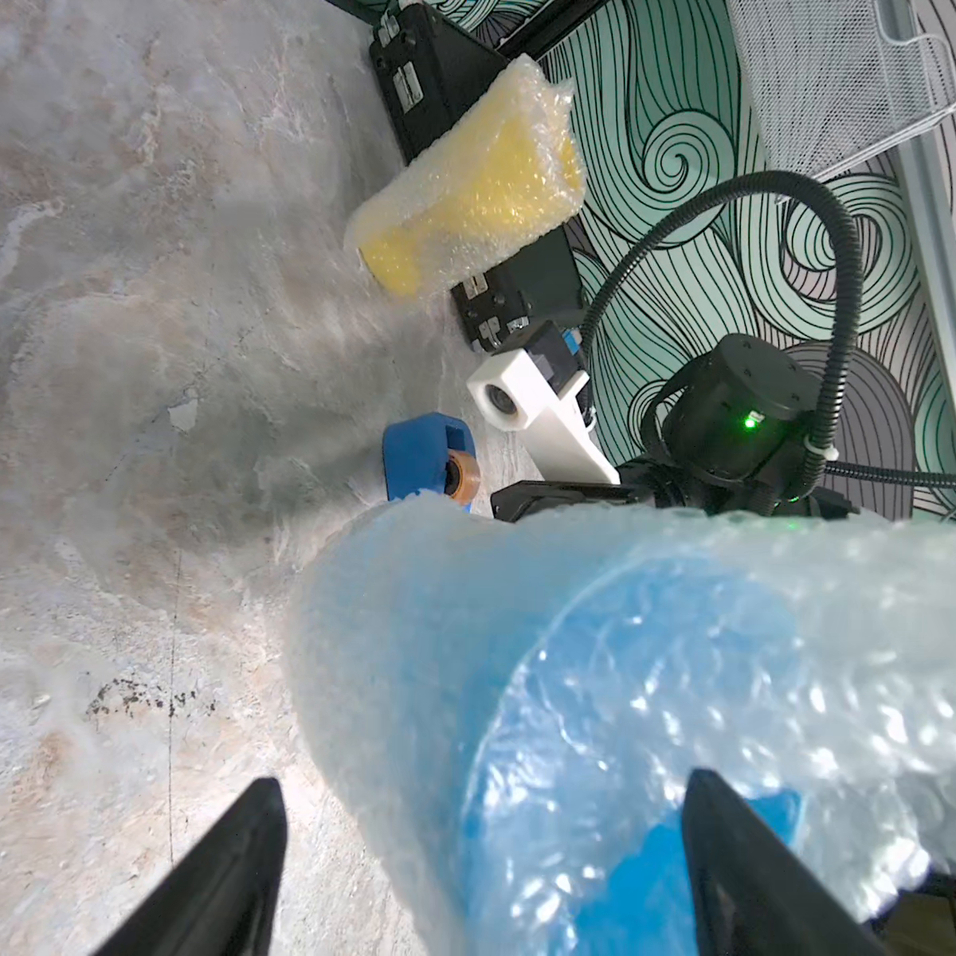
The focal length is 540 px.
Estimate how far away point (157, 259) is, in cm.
30.5
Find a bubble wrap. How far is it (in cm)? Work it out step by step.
Location: (491, 187)
Edges: (387, 288), (568, 115)
Apparent span = sqrt((568 - 387)^2 + (288 - 115)^2) = 250 px
Real span: about 17.9 cm
Distance = focal length * real span / apparent span = 540 * 17.9 / 250 = 38.7 cm
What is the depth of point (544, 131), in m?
0.348
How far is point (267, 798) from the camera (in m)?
0.086
